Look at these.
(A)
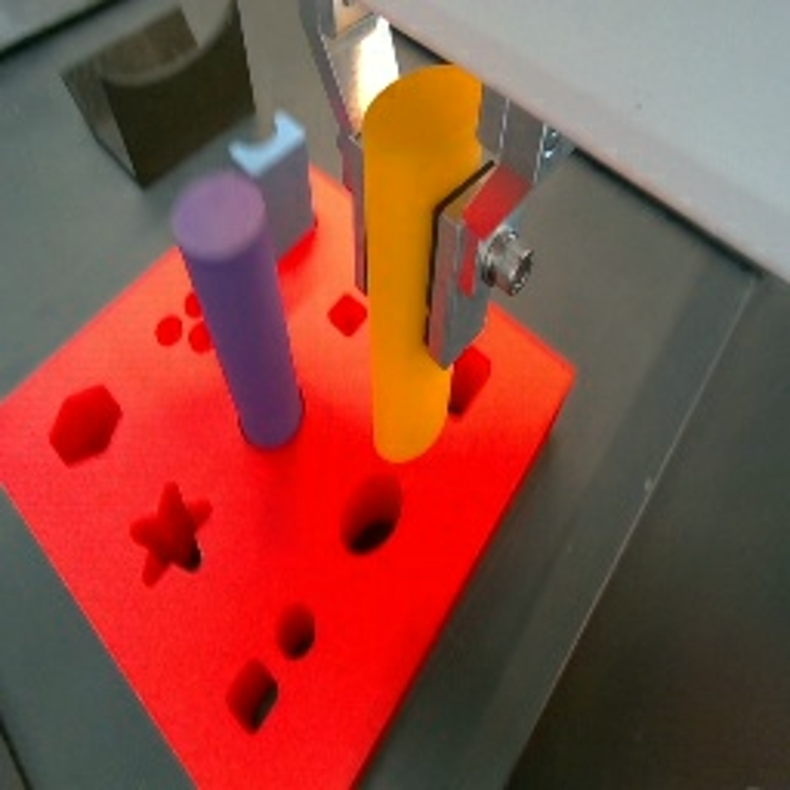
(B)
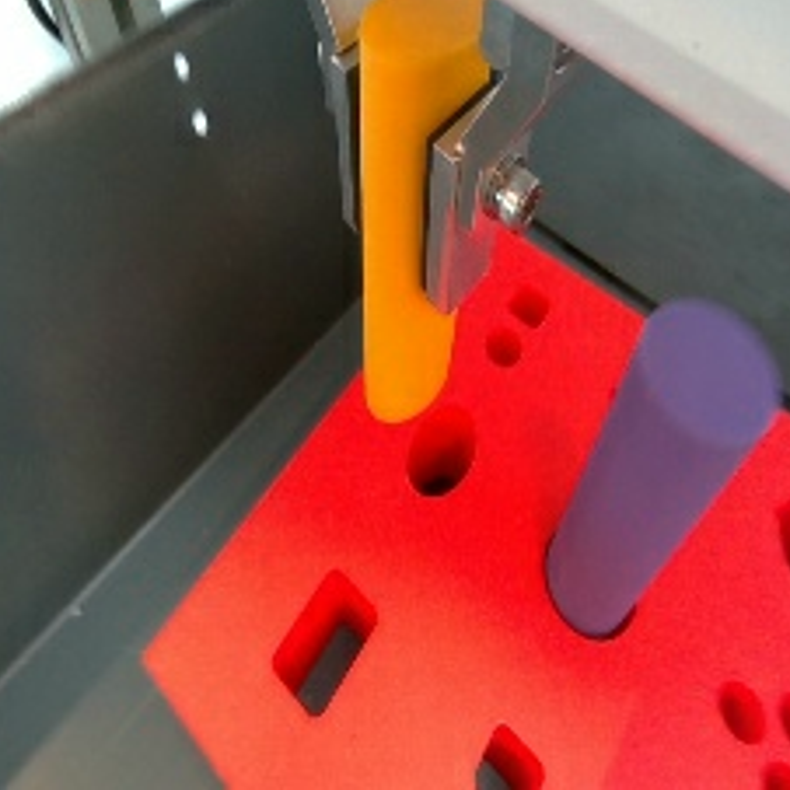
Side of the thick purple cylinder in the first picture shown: left.
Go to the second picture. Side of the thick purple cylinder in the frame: right.
